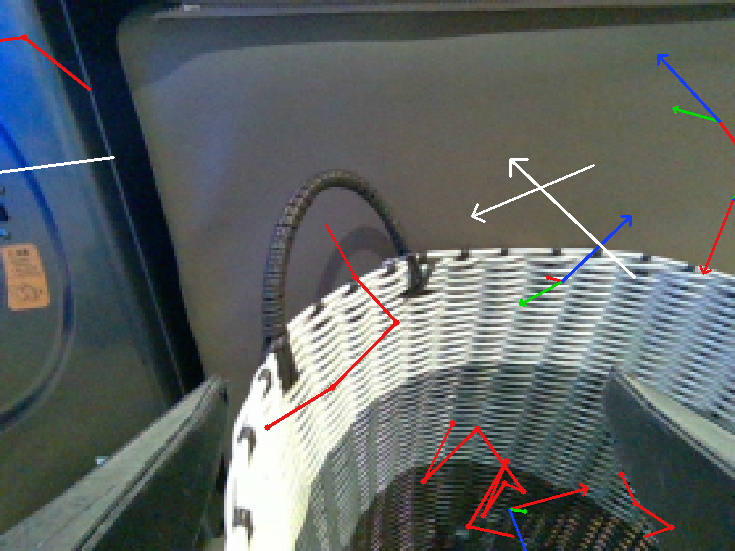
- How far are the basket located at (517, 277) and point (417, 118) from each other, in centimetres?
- The basket located at (517, 277) and point (417, 118) sit about 15.0 centimeters from each other.
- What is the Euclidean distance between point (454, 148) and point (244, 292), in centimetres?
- The distance separating point (454, 148) and point (244, 292) is roughly 21.5 centimeters.
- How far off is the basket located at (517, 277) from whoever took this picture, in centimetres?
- Relative to the camera, the basket located at (517, 277) sits at a depth of 37.3 centimeters.
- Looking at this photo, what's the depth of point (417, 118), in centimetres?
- Judging by eye, point (417, 118) is 32.7 centimeters from the camera.
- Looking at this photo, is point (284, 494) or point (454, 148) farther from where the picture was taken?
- Comparing point (284, 494) with point (454, 148), the object at greater depth is point (454, 148).
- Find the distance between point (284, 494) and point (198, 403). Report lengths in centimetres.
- Point (284, 494) and point (198, 403) are 17.3 centimeters apart.
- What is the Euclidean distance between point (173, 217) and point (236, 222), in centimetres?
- distance from point (173, 217) to point (236, 222) is roughly 5.3 centimeters
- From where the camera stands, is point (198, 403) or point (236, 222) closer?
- Comparing point (198, 403) with point (236, 222), the nearer to the camera is point (198, 403).
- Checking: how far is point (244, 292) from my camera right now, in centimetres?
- From the lens, point (244, 292) is about 40.5 centimeters away.
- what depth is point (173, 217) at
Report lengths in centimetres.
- The estimated depth of point (173, 217) from the camera is 37.3 centimeters.
